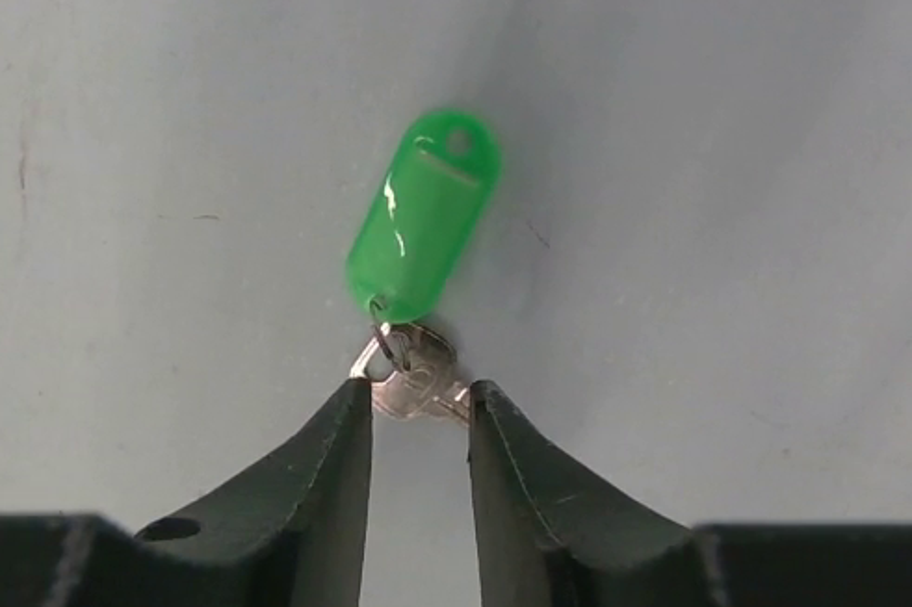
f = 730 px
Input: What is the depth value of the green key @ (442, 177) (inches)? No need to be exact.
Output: 6 inches, roughly.
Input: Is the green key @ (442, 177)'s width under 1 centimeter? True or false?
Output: false
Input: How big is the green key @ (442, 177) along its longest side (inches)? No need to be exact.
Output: Approximately 2 inches.
